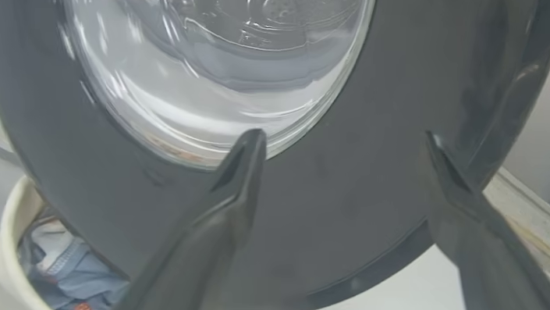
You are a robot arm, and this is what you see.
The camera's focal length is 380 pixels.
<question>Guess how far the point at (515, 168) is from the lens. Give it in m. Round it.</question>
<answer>around 1.60 m</answer>
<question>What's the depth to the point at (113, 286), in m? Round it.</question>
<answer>around 0.44 m</answer>
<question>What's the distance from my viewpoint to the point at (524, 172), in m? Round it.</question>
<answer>around 1.60 m</answer>
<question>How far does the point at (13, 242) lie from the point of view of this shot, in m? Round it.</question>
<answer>around 0.40 m</answer>
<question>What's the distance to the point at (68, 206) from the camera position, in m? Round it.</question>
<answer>around 0.40 m</answer>
